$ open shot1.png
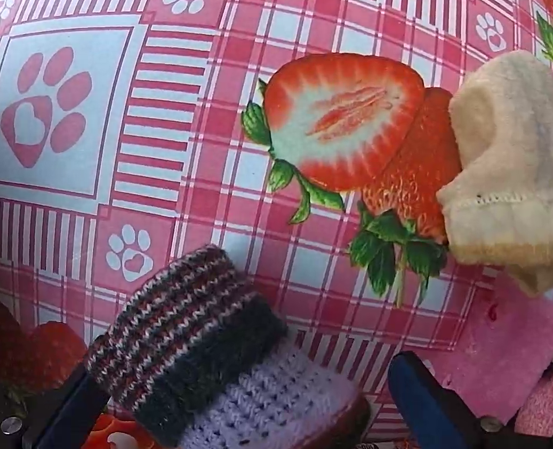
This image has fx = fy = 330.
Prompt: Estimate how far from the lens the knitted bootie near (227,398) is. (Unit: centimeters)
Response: 6.4cm

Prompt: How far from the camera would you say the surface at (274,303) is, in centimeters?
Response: 11.0cm

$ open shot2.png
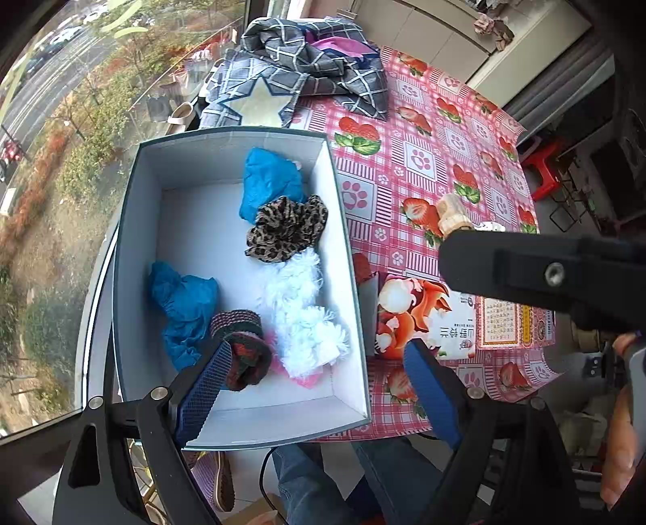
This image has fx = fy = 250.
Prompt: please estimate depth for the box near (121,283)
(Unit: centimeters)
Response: 16.0cm

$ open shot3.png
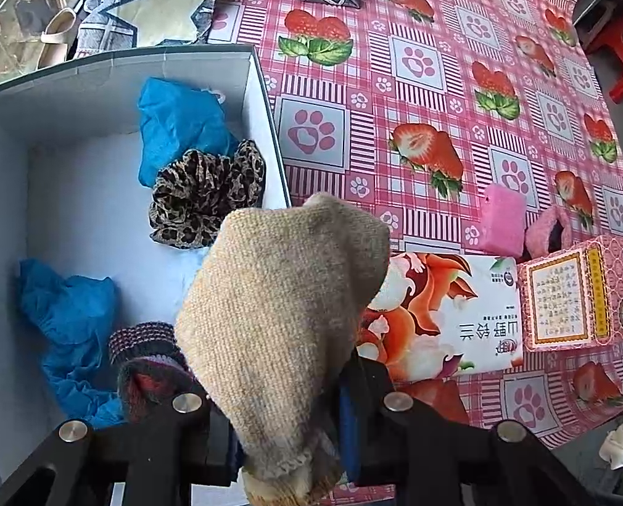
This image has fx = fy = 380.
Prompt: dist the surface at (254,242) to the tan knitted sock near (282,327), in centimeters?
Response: 1.9cm

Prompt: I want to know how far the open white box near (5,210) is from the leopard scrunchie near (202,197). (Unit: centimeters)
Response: 15.5cm

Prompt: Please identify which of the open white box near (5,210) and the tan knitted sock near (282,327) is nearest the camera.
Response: the tan knitted sock

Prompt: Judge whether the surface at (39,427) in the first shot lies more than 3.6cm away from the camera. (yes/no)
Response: yes

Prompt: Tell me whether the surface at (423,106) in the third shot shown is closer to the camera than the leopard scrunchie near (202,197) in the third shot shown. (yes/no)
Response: no

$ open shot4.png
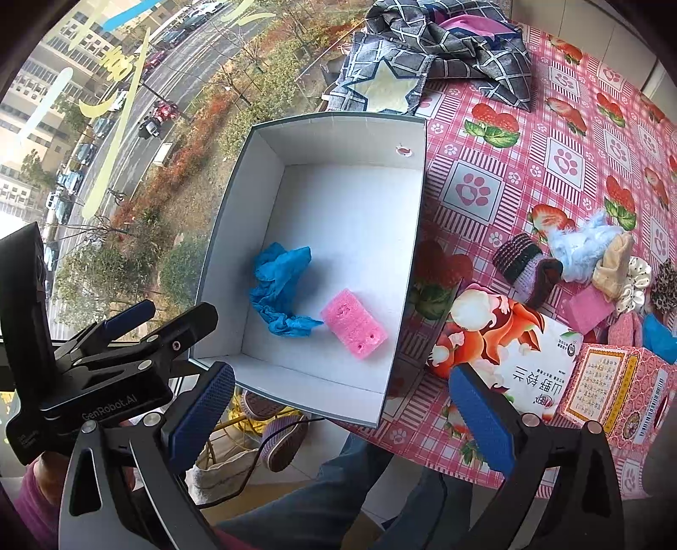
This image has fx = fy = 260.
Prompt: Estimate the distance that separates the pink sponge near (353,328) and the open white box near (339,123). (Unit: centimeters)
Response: 22.6cm

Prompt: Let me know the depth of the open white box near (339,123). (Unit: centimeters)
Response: 24.5cm

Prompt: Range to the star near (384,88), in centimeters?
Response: 30.5cm

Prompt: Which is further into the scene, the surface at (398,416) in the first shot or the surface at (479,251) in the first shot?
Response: the surface at (398,416) in the first shot

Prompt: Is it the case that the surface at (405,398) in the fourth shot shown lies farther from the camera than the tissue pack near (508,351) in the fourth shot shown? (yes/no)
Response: yes

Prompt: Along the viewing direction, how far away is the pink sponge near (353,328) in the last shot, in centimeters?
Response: 27.4cm

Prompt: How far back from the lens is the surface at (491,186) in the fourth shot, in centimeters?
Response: 27.0cm

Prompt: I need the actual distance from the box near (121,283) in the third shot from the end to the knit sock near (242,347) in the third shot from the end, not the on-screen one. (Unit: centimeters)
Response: 11.9cm

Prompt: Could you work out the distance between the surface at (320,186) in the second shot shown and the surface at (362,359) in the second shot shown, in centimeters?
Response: 18.8cm

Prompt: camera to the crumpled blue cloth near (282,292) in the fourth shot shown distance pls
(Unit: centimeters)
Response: 28.7cm

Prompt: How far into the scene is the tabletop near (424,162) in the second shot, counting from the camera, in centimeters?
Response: 39.0cm

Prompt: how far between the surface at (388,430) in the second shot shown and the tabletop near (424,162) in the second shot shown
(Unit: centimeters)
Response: 43.4cm

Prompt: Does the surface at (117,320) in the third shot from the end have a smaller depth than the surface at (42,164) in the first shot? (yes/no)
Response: no

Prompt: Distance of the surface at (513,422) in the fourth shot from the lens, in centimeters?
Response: 6.5cm

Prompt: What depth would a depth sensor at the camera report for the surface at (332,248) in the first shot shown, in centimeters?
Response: 10.9cm

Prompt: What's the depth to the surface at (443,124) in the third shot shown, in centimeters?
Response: 38.0cm

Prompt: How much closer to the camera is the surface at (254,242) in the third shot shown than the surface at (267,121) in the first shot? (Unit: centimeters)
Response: 2.0cm

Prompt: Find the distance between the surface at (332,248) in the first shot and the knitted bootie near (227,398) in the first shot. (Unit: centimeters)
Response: 6.2cm

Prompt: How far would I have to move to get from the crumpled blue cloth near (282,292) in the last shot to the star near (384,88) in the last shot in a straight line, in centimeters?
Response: 33.5cm

